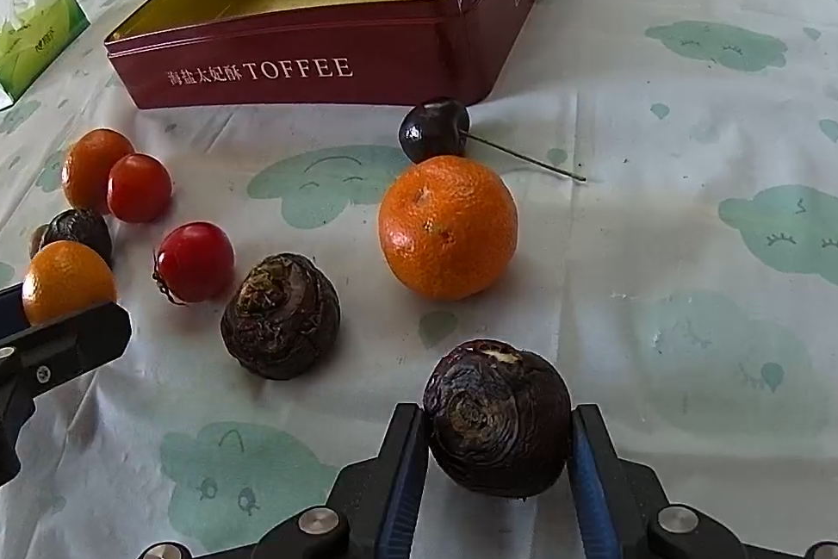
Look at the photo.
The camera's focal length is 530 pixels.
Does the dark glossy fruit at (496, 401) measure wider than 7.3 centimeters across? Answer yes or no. No.
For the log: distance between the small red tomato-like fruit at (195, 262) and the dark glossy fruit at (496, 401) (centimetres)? 11.8
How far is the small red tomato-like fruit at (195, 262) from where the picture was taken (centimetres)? 15.8
